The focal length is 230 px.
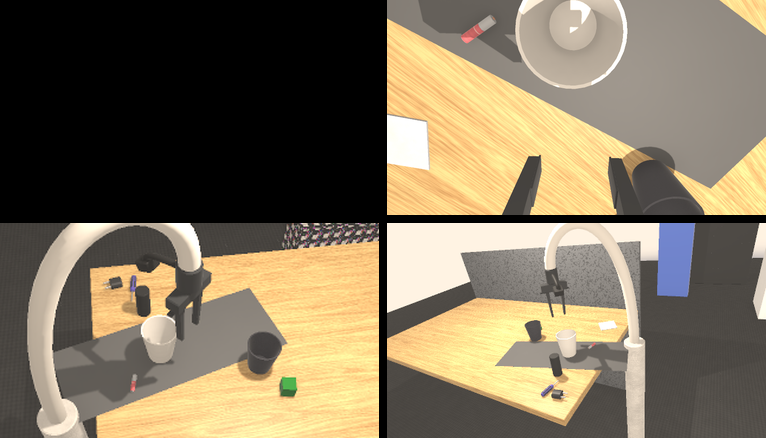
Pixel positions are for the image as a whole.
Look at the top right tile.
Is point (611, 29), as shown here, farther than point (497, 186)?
No

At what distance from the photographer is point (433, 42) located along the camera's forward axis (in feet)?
0.910

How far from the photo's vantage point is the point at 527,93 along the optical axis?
304 mm

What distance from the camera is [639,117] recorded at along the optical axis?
0.318m

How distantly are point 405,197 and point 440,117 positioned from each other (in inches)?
6.80

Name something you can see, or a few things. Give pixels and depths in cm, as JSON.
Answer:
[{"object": "battery", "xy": [478, 29], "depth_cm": 26.1}, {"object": "tile", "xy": [407, 142], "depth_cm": 33.0}, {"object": "cup", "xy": [571, 39], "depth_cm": 27.2}]

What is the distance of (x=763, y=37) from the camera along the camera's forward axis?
0.903 ft

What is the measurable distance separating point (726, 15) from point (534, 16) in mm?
221

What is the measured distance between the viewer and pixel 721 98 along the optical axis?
0.307 meters

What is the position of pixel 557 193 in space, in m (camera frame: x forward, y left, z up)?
(0.373, 0.030, -0.140)

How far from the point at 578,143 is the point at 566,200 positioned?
111 mm

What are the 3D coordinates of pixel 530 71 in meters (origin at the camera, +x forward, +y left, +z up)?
(0.292, 0.058, 0.045)

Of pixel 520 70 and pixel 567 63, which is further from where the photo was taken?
pixel 520 70

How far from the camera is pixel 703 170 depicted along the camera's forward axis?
13.96 inches

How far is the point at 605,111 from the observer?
1.031 feet

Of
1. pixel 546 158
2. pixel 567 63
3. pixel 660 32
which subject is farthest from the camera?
pixel 546 158

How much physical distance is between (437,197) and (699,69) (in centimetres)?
43.8

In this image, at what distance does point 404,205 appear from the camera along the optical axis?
38.3 centimetres
